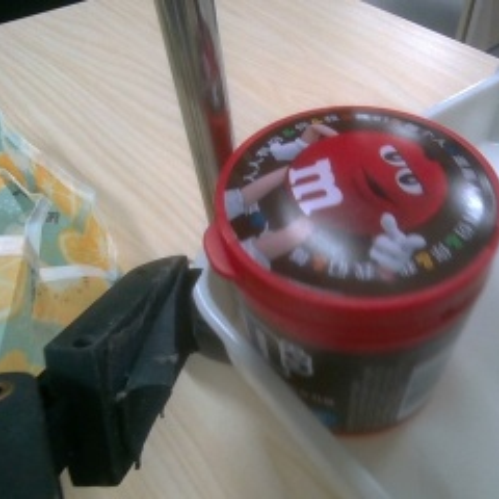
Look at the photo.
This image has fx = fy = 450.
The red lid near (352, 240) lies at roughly 0.093 m from the camera.
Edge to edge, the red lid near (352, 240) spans 0.060 m.
